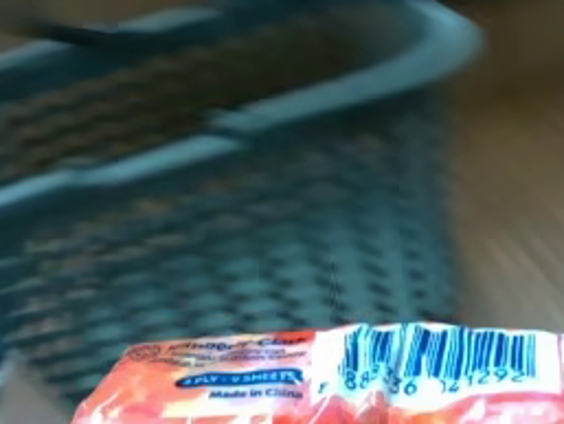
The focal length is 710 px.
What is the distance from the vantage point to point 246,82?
69.9 centimetres

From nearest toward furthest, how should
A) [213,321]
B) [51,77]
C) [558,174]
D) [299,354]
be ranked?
[299,354], [213,321], [51,77], [558,174]

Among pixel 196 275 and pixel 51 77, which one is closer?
pixel 196 275

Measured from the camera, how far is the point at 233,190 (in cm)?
47.2

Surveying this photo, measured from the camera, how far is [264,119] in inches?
16.99

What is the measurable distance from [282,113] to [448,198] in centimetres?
16.0

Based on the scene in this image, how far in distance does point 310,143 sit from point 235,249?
0.328 ft

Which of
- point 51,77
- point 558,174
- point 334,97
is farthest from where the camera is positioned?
point 558,174

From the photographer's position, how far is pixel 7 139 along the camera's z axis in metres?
0.670

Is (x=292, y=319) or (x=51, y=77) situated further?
(x=51, y=77)

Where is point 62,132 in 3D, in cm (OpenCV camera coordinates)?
(-19.3, -7.1, 67.8)

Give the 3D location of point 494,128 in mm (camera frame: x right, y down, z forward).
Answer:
(280, -109, 902)

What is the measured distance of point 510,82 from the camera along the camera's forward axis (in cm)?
98.4

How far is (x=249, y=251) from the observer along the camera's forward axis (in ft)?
1.679

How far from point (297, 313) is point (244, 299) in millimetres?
44

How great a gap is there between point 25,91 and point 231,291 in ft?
0.921

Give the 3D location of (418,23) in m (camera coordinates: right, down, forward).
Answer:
(0.102, -0.140, 0.520)

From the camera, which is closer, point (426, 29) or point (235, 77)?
point (426, 29)

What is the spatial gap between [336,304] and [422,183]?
120mm

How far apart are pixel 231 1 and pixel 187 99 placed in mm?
101

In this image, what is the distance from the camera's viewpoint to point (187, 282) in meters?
0.516

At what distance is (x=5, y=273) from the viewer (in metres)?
0.485

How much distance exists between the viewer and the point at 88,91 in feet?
2.210
